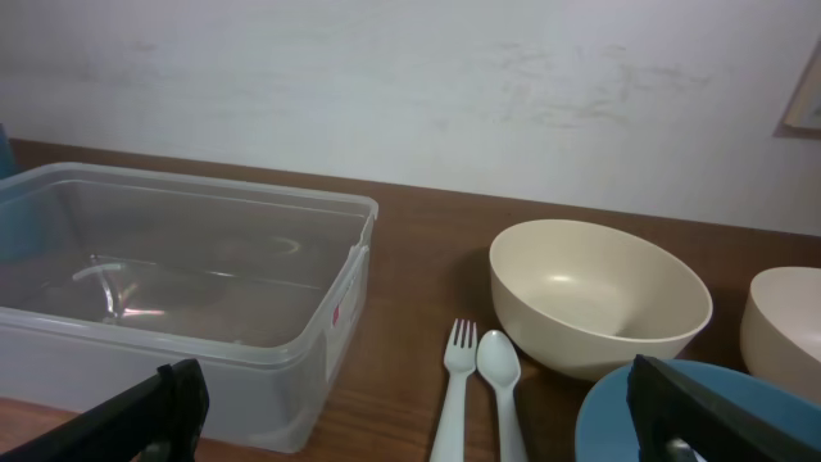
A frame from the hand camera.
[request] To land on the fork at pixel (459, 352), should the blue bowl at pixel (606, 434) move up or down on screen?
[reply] Up
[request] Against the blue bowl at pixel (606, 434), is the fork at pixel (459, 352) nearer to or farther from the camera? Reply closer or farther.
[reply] Farther
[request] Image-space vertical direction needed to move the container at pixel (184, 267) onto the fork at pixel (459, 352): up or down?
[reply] Down
